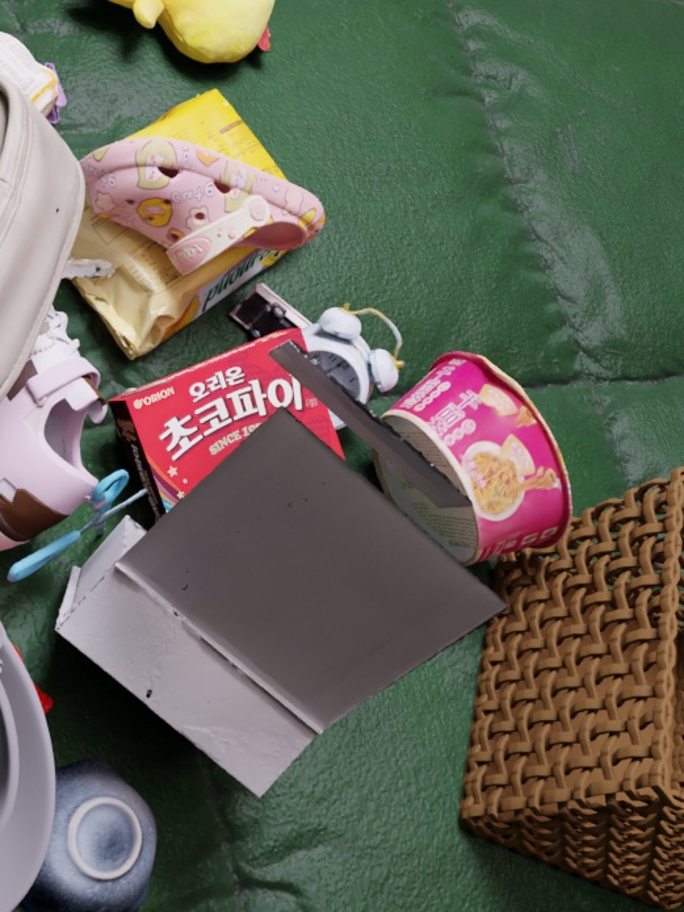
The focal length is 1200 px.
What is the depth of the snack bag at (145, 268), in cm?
98.6
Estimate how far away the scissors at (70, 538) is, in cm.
81.6
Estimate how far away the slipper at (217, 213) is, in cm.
89.6
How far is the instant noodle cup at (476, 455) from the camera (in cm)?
96.9
